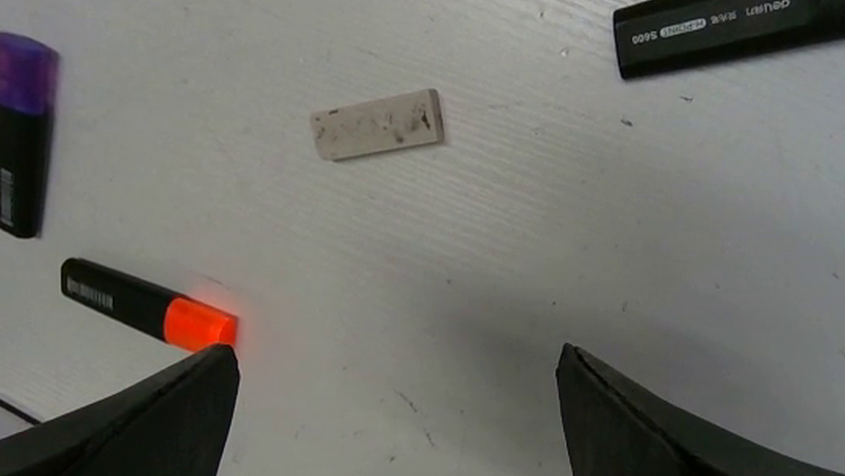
Is the closest approach of the TCP's axis to the blue highlighter seen at <767, 7> within 5 centimeters? No.
how far in front of the tool tip is the blue highlighter seen at <767, 7>, along the approach
Give it in cm. 11.1 centimeters.
